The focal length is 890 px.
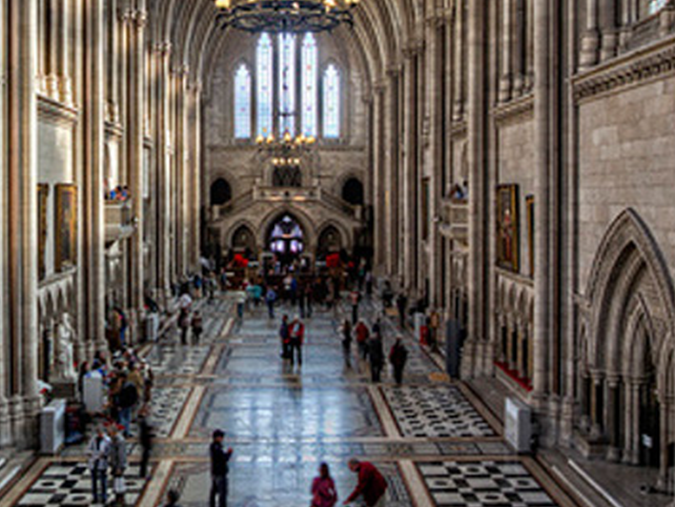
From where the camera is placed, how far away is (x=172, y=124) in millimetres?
40271

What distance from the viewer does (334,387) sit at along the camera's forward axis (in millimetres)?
20811

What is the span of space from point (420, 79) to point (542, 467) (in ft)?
73.3

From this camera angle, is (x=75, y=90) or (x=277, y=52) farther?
(x=277, y=52)

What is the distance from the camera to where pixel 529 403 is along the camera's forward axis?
16456 millimetres

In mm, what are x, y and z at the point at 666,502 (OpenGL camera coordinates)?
(4279, -3228, -12309)

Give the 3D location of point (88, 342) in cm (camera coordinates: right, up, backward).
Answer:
(-596, -210, -2110)

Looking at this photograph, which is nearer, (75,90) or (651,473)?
(651,473)

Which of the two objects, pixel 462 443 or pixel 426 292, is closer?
pixel 462 443

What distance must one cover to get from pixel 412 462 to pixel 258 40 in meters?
41.4

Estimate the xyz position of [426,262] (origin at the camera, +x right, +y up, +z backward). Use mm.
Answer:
(3120, -256, -32275)

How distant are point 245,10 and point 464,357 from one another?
995cm

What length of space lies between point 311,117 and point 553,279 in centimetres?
3941

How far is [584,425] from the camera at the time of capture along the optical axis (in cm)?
1497

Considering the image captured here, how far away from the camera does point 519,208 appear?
18309 millimetres

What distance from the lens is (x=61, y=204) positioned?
18.4 m

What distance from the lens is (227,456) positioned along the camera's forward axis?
1213 centimetres

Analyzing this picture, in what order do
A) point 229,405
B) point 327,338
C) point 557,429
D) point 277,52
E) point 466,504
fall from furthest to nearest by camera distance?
point 277,52
point 327,338
point 229,405
point 557,429
point 466,504

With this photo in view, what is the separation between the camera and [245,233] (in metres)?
51.9

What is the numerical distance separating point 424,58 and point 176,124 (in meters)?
13.6

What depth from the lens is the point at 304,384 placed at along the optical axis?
69.7 feet

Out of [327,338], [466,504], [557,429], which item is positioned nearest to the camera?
[466,504]

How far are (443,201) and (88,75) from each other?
11.3 metres
